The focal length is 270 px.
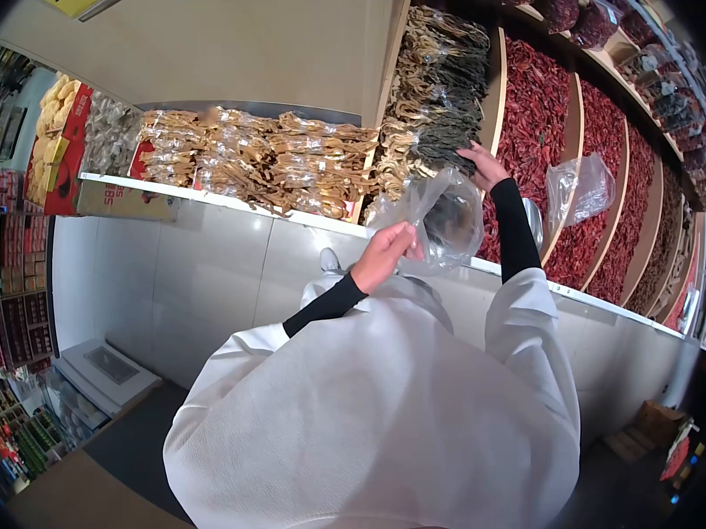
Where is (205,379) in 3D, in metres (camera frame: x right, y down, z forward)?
(-0.195, 0.154, 0.298)

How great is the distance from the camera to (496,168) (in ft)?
1.44

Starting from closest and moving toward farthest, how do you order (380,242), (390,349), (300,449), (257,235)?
(300,449) → (390,349) → (380,242) → (257,235)

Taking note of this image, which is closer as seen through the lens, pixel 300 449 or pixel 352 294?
pixel 300 449

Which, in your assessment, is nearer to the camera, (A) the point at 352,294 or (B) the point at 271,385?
(B) the point at 271,385

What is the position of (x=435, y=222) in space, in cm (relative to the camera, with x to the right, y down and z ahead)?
(20.0, -10.2, 63.0)

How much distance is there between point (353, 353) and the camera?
0.33m

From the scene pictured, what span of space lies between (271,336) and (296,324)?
0.05 metres

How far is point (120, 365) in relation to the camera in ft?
5.13

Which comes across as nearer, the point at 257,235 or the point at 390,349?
the point at 390,349

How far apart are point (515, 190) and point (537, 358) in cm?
30.1

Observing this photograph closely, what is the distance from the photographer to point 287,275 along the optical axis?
63.14 inches

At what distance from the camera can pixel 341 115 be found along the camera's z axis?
50.6 cm

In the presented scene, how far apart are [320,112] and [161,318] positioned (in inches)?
75.49

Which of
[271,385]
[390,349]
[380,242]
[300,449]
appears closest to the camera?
[300,449]

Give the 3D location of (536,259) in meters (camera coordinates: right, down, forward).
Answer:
(0.313, -0.009, 0.388)

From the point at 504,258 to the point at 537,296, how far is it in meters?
0.11

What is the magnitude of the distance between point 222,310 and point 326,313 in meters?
1.47

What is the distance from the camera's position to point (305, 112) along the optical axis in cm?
50.0

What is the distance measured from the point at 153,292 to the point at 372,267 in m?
1.93

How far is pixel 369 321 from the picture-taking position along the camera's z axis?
0.39 m

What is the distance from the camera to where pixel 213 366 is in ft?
1.11

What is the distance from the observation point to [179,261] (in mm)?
1579
